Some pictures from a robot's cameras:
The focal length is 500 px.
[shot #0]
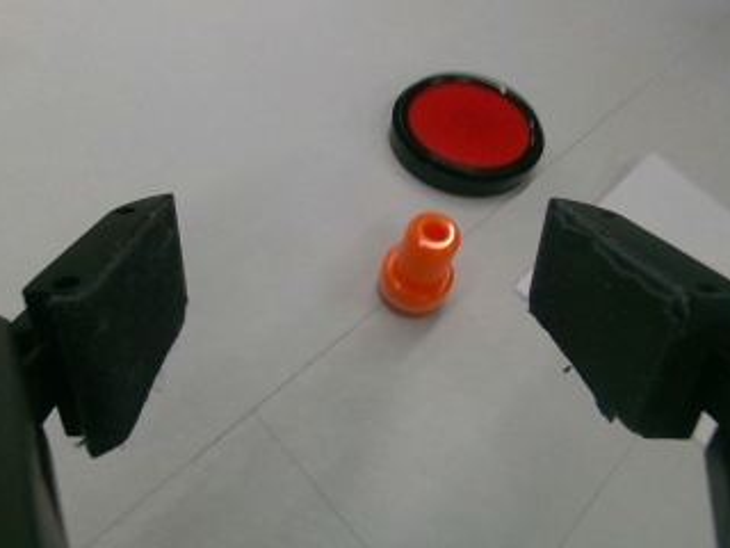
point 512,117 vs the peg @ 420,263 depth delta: 6.7 centimetres
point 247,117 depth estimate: 22.7 centimetres
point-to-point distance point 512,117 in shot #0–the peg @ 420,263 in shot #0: 10.7 centimetres
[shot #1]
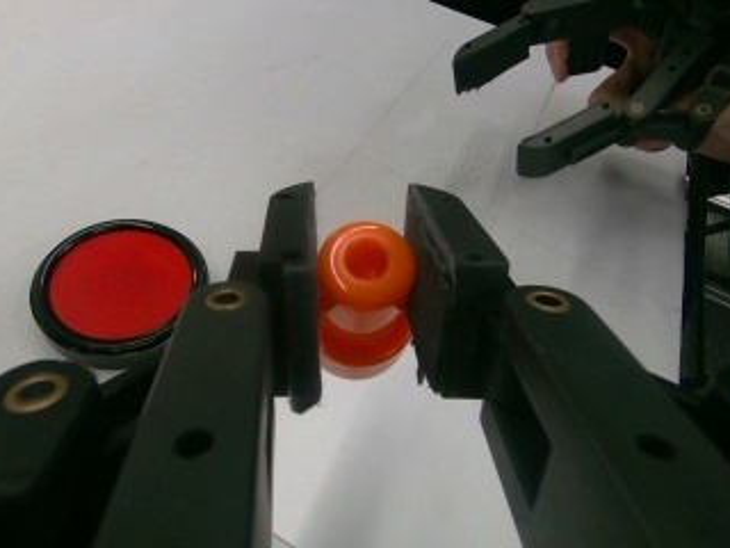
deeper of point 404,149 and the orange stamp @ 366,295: Point 404,149
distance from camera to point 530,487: 7.2 centimetres
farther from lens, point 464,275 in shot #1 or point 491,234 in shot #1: Point 491,234 in shot #1
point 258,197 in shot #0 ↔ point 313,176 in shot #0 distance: 2.6 centimetres
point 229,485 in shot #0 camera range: 14.5 centimetres
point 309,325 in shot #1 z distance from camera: 8.4 centimetres
